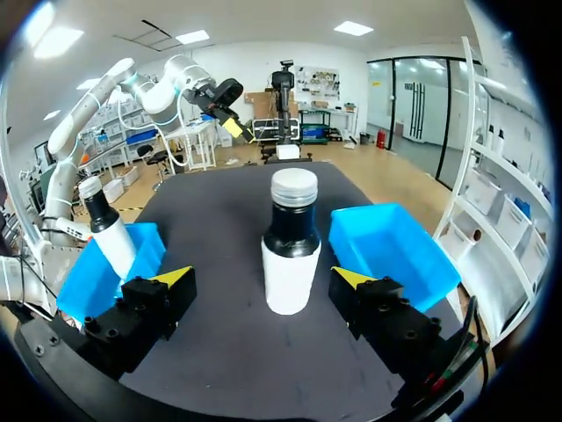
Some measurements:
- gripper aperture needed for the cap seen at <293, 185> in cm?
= 3.8
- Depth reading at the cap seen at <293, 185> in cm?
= 14.7
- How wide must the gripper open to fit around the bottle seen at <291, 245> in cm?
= 5.8
